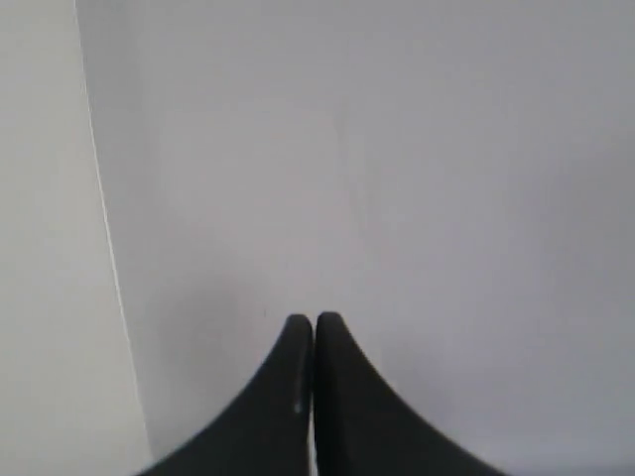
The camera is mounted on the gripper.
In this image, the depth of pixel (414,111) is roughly 542 mm.
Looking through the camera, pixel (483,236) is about 543 mm away.
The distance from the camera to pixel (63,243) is 668 mm.
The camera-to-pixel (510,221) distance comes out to 533 mm.
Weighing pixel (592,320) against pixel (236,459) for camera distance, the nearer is pixel (236,459).
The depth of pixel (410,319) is 582 mm.
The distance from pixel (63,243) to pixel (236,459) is 691 mm.
